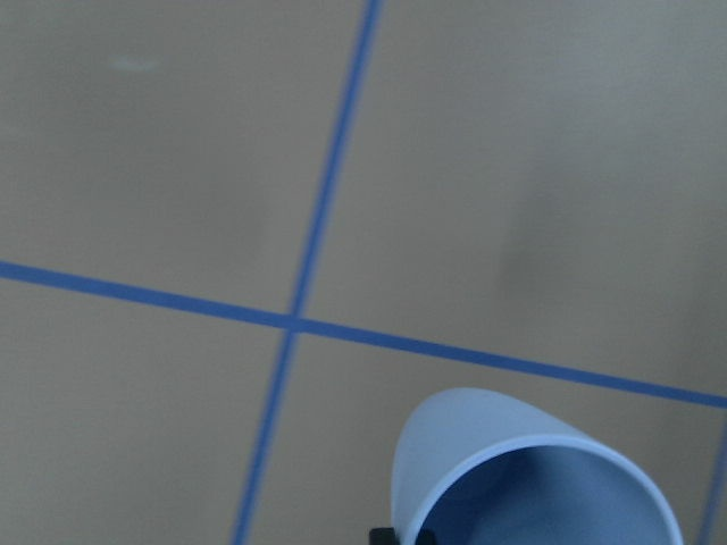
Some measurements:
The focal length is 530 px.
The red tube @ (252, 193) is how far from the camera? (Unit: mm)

I can't see the red tube here.

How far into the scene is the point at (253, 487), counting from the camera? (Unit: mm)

Estimated at 368 mm.

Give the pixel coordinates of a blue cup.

(487, 445)

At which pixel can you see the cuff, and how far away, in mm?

This photo doesn't show any cuff.

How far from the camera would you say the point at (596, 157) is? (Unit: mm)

The depth is 412 mm.

